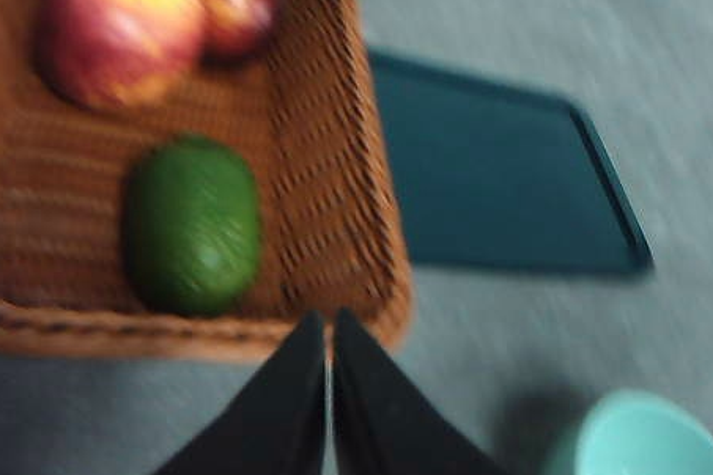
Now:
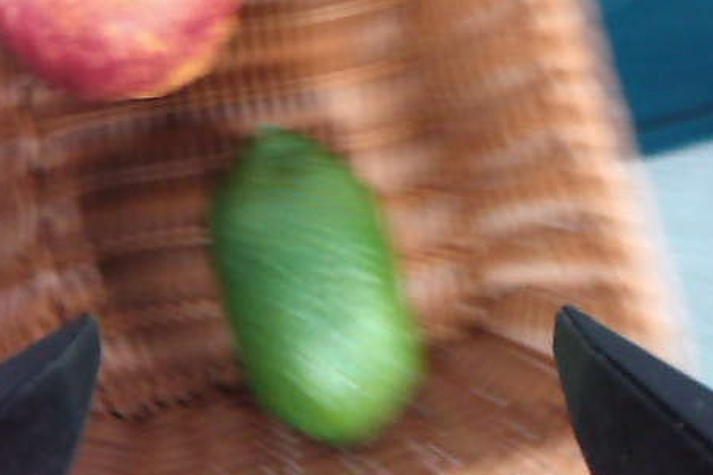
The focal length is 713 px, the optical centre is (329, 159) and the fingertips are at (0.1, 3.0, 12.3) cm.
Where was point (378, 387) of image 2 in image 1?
[233, 277]
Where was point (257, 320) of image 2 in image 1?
[158, 231]
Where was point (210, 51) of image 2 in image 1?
[169, 81]
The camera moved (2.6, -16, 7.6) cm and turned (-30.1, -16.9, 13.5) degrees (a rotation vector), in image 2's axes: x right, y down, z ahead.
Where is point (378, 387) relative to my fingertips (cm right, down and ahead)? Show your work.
Match in image 1: (233, 277)
Lens distortion: small
Corrected for the turn = (233, 277) rotated by (30.1, 16.9, -13.5) degrees = (433, -116)
Disparity in y = -116 - 387 = -503 px
Pixels from centre = -116 - 159 = -275 px
Depth = (focal length · move down - pixels from centre · move ahead) / disparity = (713 · (-16) - (-275) · 7.6) / (-503) = (-11408 - (-2090)) / (-503) = -9318 / (-503) = 18.5 cm
Right of the camera = (x - centre x) · depth / focal length = (378 - 329) · 18.5 / 713 = 1.3 cm
Down from the camera = (y - centre y) · depth / focal length = (387 - 159) · 18.5 / 713 = 5.9 cm
From the fingertips = (right, down, depth) - fingertips = (1.3, 5.9, 18.5) - (0.1, 3.0, 12.3) = (1.2, 2.9, 6.2) cm
Between the fingers? no
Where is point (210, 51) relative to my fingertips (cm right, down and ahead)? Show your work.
Match in image 1: (169, 81)
Lens distortion: small
Corrected for the turn = (169, 81) rotated by (30.1, 16.9, -13.5) degrees = (307, -330)
Disparity in y = -330 - 51 = -381 px
Pixels from centre = -330 - 159 = -489 px
Depth = (focal length · move down - pixels from centre · move ahead) / disparity = (713 · (-16) - (-489) · 7.6) / (-381) = (-11408 - (-3716.4)) / (-381) = -7691.6 / (-381) = 20.2 cm
Right of the camera = (x - centre x) · depth / focal length = (210 - 329) · 20.2 / 713 = -3.4 cm
Down from the camera = (y - centre y) · depth / focal length = (51 - 159) · 20.2 / 713 = -3.1 cm
From the fingertips = (right, down, depth) - fingertips = (-3.4, -3.1, 20.2) - (0.1, 3.0, 12.3) = (-3.5, -6.1, 7.9) cm
Between the fingers? no
